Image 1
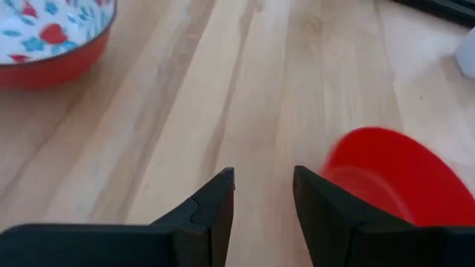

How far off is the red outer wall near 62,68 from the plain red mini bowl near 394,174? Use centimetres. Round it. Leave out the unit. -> 25
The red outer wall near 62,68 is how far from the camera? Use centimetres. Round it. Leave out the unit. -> 15
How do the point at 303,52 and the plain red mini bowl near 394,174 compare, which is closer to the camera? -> plain red mini bowl near 394,174
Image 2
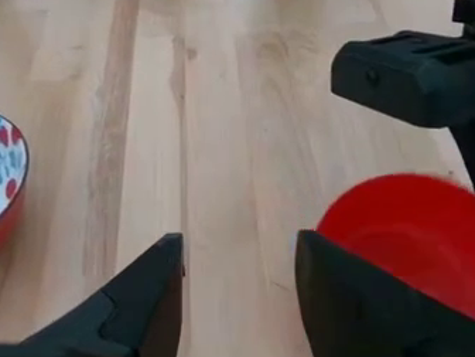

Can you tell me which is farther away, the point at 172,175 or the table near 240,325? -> point at 172,175
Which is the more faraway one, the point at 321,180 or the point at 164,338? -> point at 321,180
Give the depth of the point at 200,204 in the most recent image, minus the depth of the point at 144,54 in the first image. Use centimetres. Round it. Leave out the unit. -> 9
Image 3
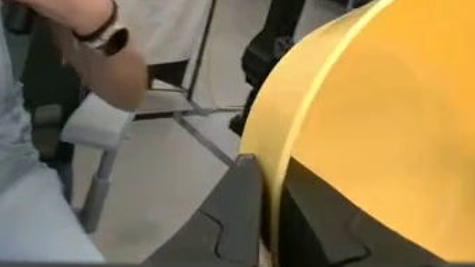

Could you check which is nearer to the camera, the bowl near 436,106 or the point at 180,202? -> bowl near 436,106
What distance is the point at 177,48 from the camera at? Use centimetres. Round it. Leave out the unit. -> 273
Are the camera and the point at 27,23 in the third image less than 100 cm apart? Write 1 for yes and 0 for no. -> 1
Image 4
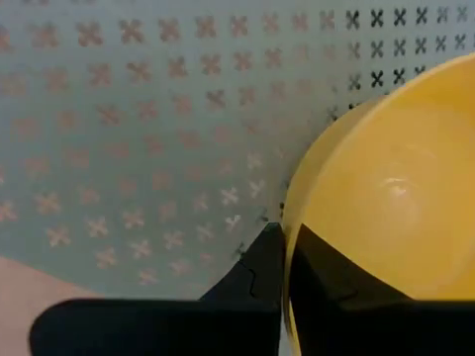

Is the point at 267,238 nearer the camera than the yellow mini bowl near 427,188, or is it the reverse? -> point at 267,238
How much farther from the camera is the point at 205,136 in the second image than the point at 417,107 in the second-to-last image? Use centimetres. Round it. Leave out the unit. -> 20
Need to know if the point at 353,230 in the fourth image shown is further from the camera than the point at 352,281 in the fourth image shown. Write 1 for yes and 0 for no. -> 1
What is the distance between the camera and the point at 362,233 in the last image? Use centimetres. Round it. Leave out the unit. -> 14
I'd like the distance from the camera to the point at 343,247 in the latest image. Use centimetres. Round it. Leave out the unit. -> 14
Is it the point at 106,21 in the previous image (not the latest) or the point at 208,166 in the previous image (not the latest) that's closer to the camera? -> point at 106,21 in the previous image (not the latest)
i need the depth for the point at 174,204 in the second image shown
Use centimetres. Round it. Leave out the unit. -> 32
